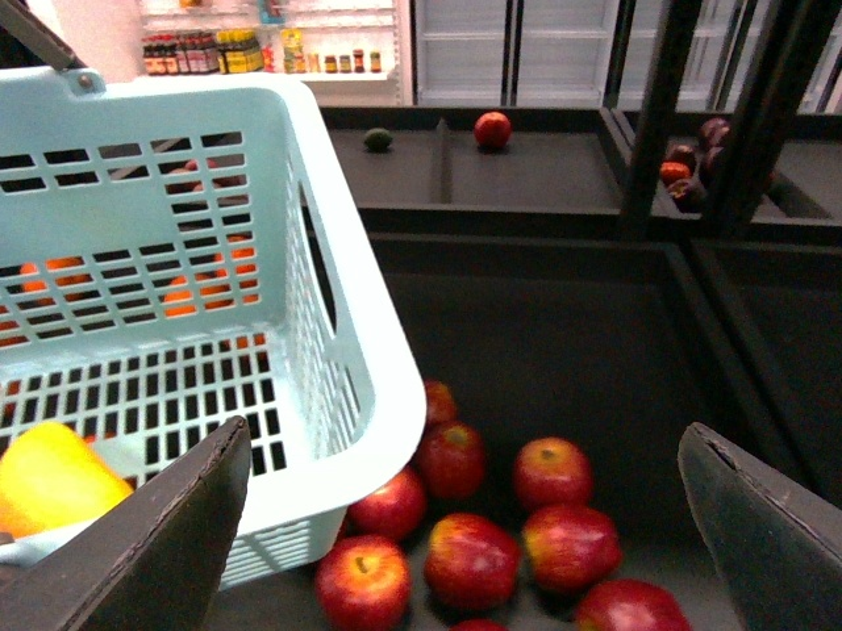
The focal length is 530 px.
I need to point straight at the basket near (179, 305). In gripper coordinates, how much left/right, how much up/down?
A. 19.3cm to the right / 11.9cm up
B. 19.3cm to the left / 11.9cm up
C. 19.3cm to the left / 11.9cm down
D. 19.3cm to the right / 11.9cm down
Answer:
C. 19.3cm to the left / 11.9cm down
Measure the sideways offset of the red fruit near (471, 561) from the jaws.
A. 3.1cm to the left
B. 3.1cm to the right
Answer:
B. 3.1cm to the right
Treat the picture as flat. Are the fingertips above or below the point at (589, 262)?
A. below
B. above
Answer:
A. below
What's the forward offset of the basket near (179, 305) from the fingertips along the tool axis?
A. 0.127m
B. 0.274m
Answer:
B. 0.274m
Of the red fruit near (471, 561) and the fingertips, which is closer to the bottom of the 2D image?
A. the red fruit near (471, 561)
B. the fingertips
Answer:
A. the red fruit near (471, 561)
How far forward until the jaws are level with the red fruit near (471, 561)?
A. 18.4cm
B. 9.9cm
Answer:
A. 18.4cm
